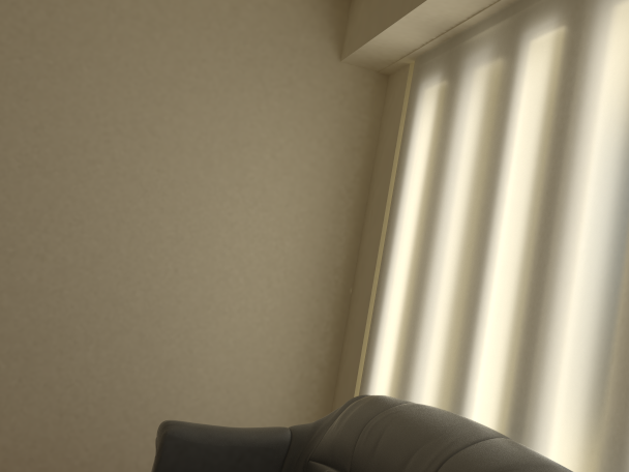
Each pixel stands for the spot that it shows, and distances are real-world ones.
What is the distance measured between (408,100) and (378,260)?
87 cm

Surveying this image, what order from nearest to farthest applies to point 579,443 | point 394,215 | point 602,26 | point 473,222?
1. point 579,443
2. point 602,26
3. point 473,222
4. point 394,215

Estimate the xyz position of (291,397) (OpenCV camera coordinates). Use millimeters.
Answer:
(-124, 889, 5102)

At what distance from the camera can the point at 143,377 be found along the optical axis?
490cm

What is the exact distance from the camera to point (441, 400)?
12.2ft

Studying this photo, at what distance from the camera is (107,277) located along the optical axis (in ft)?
16.0

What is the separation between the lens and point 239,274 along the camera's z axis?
16.6 ft

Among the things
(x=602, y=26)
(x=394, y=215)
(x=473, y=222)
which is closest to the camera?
(x=602, y=26)

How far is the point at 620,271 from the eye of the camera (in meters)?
2.67

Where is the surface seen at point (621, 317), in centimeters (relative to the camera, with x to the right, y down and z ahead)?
(90, 24, 262)

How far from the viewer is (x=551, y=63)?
3327 millimetres

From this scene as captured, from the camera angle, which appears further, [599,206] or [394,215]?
[394,215]

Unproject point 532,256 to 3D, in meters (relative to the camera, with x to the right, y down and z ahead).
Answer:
(0.77, 0.07, 3.21)

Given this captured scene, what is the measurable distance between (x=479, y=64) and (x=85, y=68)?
6.91ft

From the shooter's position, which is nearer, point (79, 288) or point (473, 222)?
point (473, 222)

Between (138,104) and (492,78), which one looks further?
(138,104)

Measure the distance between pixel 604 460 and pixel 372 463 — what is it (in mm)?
867

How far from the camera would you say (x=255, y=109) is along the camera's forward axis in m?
5.09

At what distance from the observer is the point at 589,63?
10.0 feet

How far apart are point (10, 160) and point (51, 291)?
2.25ft

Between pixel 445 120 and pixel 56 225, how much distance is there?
205 cm

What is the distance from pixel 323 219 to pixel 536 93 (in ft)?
6.54

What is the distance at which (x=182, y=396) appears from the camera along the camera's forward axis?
4.95 metres
